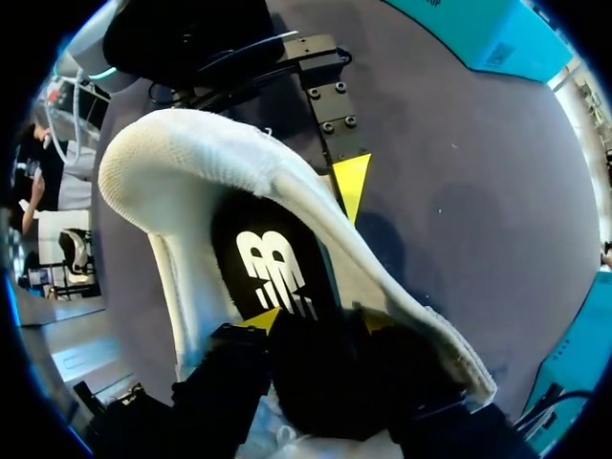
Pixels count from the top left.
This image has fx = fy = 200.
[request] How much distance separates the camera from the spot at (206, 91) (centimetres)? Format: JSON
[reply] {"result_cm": 7.5}
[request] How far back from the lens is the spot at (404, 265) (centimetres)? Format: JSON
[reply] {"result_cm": 13.1}
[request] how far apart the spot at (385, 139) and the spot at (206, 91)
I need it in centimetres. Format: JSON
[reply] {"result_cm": 12.6}
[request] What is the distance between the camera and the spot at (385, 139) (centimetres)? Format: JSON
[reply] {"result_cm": 13.3}
